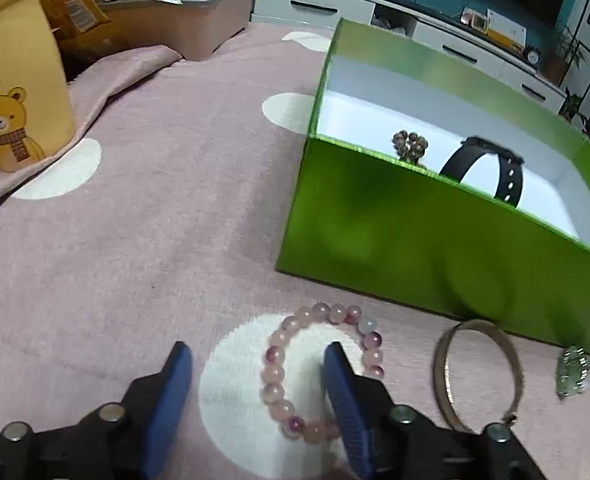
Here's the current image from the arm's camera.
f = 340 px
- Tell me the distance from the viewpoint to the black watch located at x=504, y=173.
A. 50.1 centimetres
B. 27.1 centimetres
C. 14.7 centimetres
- C
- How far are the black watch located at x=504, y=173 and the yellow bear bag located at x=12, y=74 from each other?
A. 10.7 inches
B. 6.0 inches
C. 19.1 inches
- A
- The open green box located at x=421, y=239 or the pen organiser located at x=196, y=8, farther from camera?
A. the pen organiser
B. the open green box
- A
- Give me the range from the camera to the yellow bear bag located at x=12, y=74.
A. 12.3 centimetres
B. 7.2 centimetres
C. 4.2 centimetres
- A
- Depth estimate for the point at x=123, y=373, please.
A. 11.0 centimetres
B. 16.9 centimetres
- A
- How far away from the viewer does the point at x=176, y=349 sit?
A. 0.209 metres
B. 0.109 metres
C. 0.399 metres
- B
